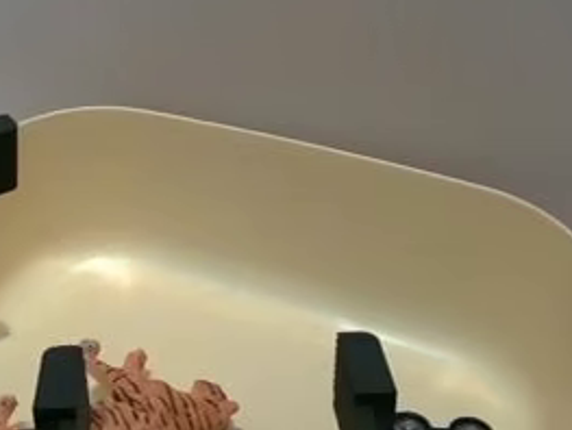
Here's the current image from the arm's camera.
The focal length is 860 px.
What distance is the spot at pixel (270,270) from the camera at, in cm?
Estimated at 38.5 centimeters.
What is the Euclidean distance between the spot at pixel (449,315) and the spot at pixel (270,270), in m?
Looks like 0.079 meters.
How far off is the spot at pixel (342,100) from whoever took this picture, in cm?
Its depth is about 34.6 centimeters.
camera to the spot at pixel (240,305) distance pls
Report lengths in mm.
About 388 millimeters.
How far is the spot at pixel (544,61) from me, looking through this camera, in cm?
Maybe 31.2 centimeters.
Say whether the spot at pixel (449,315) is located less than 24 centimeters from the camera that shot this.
No.
